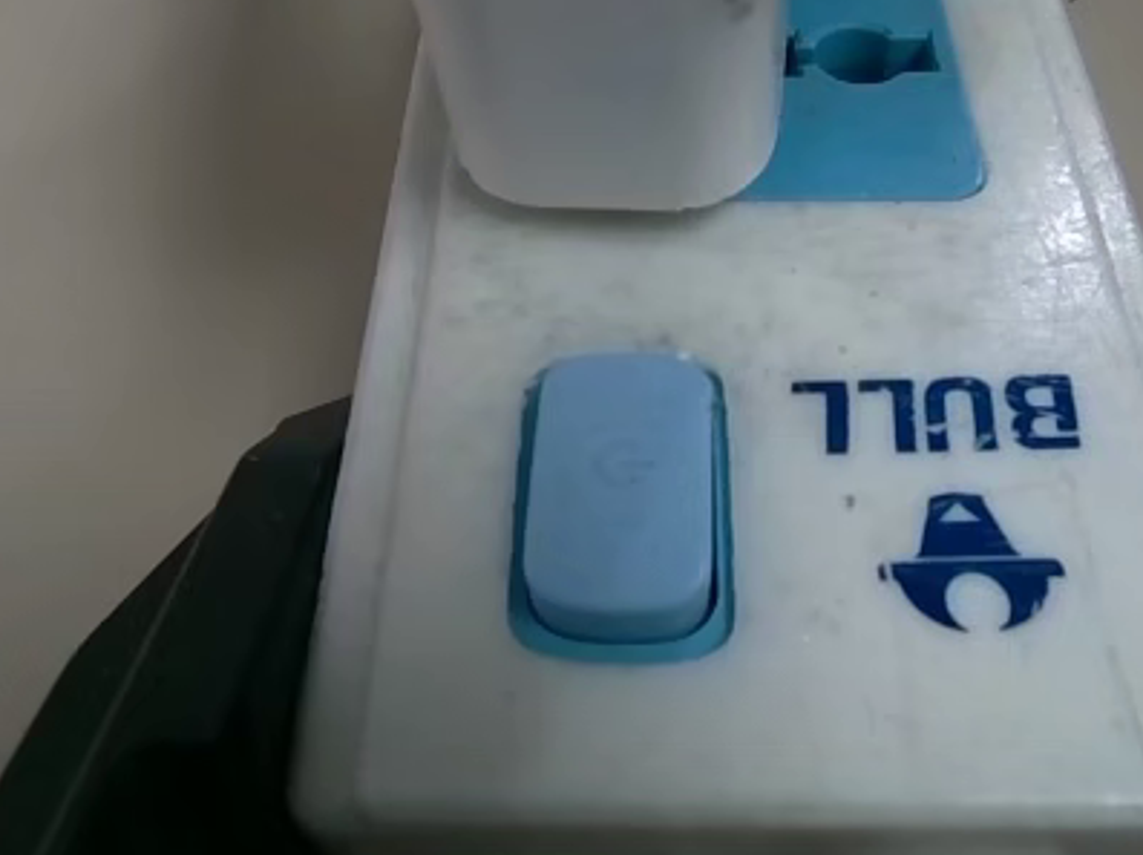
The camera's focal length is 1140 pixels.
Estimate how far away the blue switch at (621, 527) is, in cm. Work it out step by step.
Real size ≈ 1.9 cm
Endpoints: (621, 352), (621, 660)
Size in pixels = 660 − 352 = 308 px
Distance = focal length × real size / size in pixels = 1140 × 1.9 / 308 = 7.0 cm
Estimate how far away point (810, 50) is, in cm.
9.2
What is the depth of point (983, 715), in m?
0.06
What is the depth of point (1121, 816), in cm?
6.0
